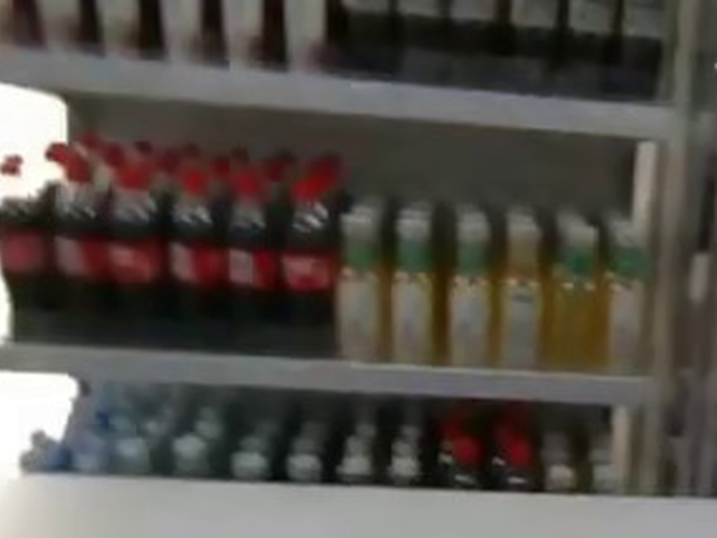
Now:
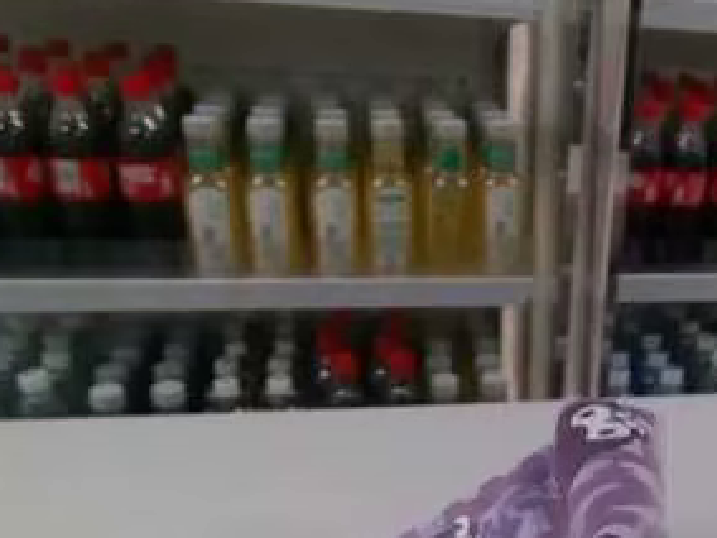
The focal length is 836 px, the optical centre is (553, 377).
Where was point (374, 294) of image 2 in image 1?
[498, 385]
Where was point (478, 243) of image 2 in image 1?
[601, 344]
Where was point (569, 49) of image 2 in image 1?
[696, 166]
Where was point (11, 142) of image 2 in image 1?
[197, 235]
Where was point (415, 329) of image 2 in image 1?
[534, 422]
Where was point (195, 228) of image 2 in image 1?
[343, 317]
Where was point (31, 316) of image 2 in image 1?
[193, 388]
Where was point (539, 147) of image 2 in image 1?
[662, 256]
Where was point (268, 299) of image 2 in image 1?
[401, 385]
